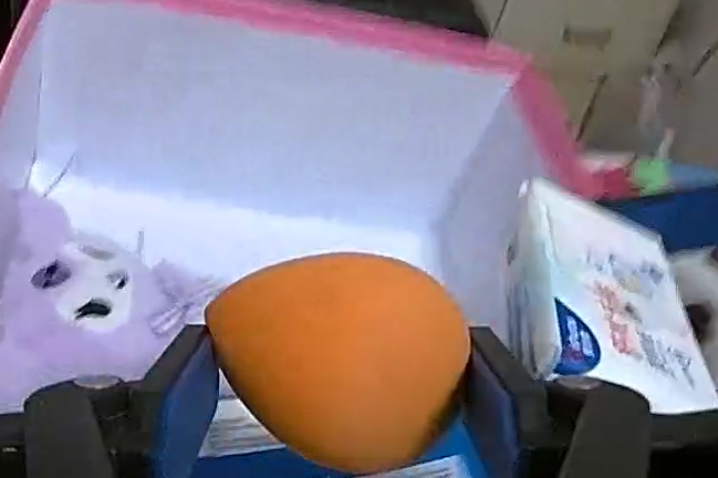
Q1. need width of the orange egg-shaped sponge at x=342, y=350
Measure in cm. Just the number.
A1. 4.0

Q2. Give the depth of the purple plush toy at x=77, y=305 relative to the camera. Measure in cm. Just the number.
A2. 26.0

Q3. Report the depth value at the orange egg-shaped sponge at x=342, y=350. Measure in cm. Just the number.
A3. 12.8

